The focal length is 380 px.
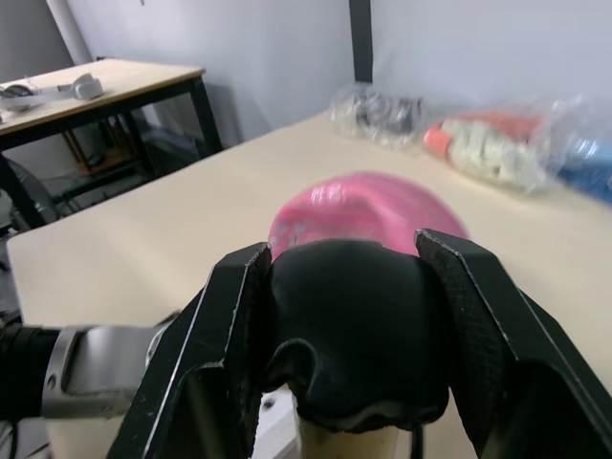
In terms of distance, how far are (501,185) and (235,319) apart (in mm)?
564

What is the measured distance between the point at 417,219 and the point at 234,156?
0.617 meters

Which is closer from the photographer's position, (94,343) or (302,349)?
(302,349)

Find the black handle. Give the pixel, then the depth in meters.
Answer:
(355,325), 0.066 meters

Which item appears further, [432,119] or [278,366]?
[432,119]

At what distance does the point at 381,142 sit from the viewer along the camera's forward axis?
0.721 metres

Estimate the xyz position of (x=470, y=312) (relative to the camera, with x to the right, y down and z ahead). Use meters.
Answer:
(0.029, 0.015, 0.065)

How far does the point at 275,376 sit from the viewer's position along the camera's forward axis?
2.67 inches

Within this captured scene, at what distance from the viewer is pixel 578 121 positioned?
0.543 m

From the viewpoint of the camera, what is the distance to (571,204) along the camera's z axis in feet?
1.632

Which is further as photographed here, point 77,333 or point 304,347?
point 77,333

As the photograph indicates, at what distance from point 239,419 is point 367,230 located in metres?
0.240

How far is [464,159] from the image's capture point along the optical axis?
56.7cm

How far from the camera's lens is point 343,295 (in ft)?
0.229

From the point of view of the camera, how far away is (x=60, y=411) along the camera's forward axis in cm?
24.1

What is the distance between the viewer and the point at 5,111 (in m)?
1.247

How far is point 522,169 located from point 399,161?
0.214 meters

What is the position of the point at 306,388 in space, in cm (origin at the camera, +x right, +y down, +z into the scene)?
(0.0, 2.7, 6.2)
